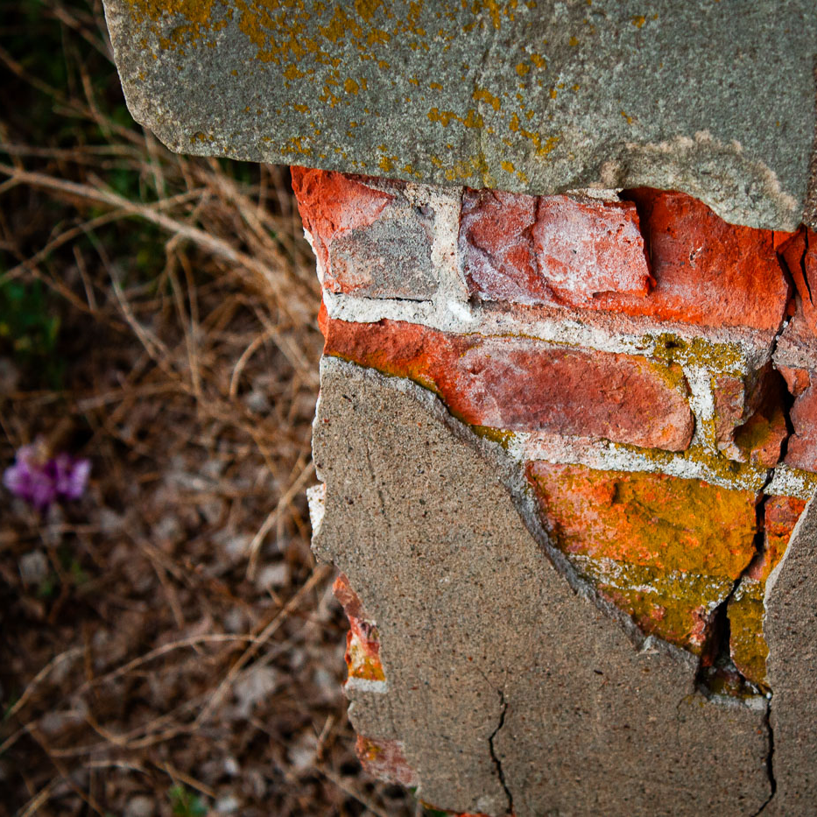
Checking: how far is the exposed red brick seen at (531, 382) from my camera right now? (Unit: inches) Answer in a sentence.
That's 24.8 inches.
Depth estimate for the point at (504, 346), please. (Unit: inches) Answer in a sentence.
It's 24.6 inches away.
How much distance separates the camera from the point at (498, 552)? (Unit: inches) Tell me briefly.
Around 26.6 inches.
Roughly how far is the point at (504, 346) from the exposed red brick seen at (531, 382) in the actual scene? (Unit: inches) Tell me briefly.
Best guess: 1.0 inches.
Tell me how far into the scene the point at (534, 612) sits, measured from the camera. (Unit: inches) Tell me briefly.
27.1 inches, roughly.
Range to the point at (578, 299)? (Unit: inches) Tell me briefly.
Roughly 24.2 inches from the viewpoint.
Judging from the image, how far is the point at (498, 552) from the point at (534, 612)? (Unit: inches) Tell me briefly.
Around 1.8 inches.
